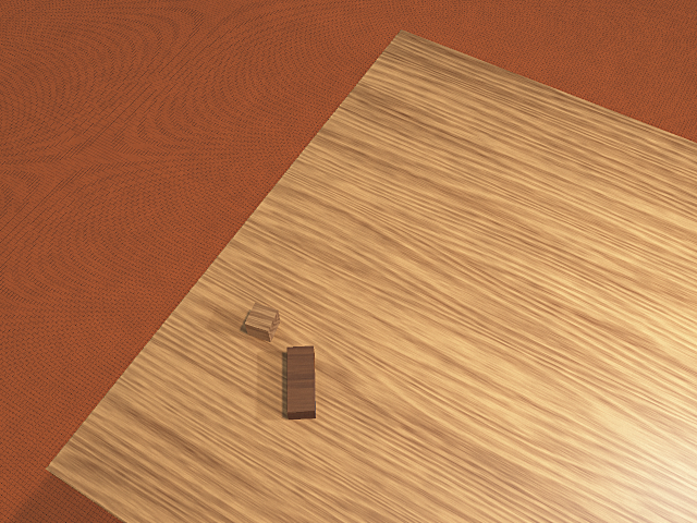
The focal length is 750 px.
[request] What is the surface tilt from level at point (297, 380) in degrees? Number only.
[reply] 0
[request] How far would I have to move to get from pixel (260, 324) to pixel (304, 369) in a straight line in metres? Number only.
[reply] 0.100
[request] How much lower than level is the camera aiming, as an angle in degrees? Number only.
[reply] 58
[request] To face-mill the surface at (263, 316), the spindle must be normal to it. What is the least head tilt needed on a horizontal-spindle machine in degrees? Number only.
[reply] 90
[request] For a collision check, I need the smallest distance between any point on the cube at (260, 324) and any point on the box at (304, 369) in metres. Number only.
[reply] 0.037
